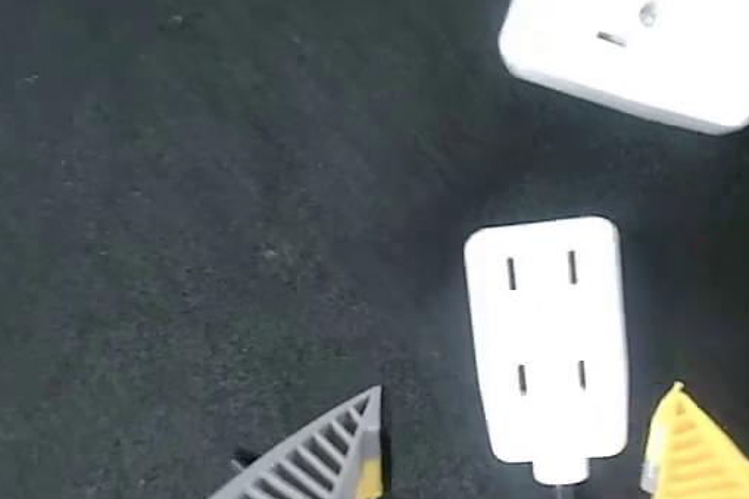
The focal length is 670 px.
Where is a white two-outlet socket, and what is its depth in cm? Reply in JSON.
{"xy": [545, 340], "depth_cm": 12.4}
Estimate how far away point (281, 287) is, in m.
0.162
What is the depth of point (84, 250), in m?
0.171
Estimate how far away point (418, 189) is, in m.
0.153
